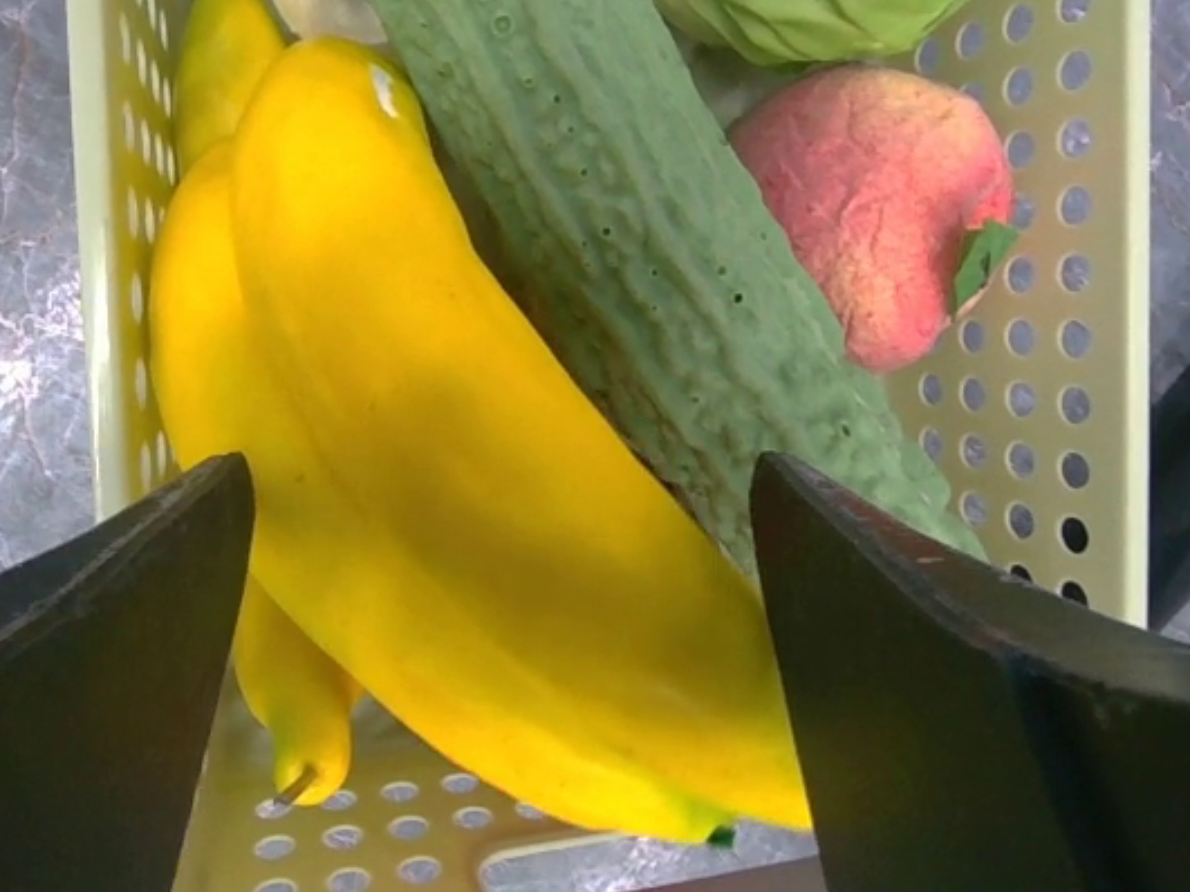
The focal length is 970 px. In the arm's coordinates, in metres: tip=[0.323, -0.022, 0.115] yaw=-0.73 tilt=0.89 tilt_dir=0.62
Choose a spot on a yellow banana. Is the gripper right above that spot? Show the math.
Yellow banana: at (534, 606)
Where the gripper would land: (500, 482)
Offset right in the image ≈ -0.001 m
Offset up in the image ≈ -0.014 m
Image right, in the arm's axes = (cos(yaw), sin(yaw)) = (cos(-0.73), sin(-0.73)) = (0.745, -0.667)
Image up, in the arm's axes = (-sin(yaw), cos(yaw)) = (0.667, 0.745)
Move = offset right · image right + offset up · image up = -0.001 · (0.745, -0.667) + (-0.014) · (0.667, 0.745) = (-0.010, -0.010) m
Target = tip + move = (0.323, -0.022) + (-0.010, -0.010) = (0.313, -0.032) m
Distance to move = √((-0.010)² + (-0.010)²) = 0.014 m
Lined up (within 0.02 m)? 0.014 < 0.02, so yes
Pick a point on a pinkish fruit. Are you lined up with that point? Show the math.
Pinkish fruit: at (870, 151)
Where the gripper would land: (500, 482)
Offset right in the image ≈ 0.087 m
Offset up in the image ≈ 0.060 m
Image right, in the arm's axes = (cos(yaw), sin(yaw)) = (cos(-0.73), sin(-0.73)) = (0.745, -0.667)
Image up, in the arm's axes = (-sin(yaw), cos(yaw)) = (0.667, 0.745)
Move = offset right · image right + offset up · image up = 0.087 · (0.745, -0.667) + 0.060 · (0.667, 0.745) = (0.105, -0.013) m
Target = tip + move = (0.323, -0.022) + (0.105, -0.013) = (0.428, -0.035) m
Distance to move = √(0.105² + (-0.013)²) = 0.106 m
Lined up (within 0.02 m)? 0.106 ≥ 0.02, so no
